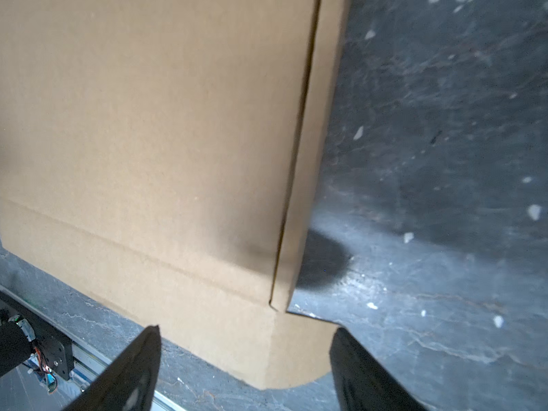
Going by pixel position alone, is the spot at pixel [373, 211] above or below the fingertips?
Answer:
Above.
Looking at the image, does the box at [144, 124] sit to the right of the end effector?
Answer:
No.
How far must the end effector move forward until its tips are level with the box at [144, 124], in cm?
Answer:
6.4 cm.
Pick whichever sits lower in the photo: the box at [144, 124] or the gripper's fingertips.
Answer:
The gripper's fingertips.
